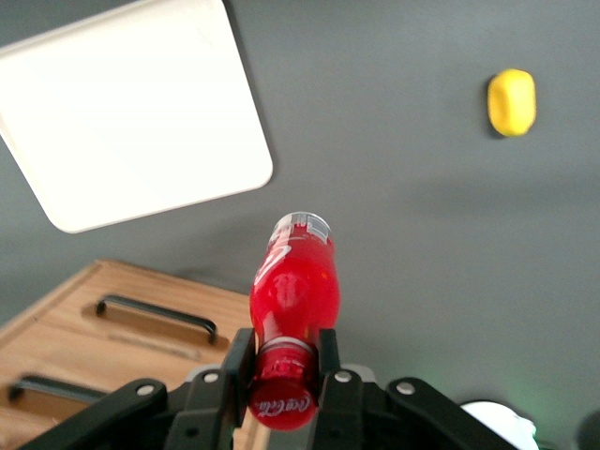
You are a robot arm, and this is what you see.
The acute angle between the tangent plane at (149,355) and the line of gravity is 3°.
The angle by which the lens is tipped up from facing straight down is 23°.
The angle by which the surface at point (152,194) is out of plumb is 90°.
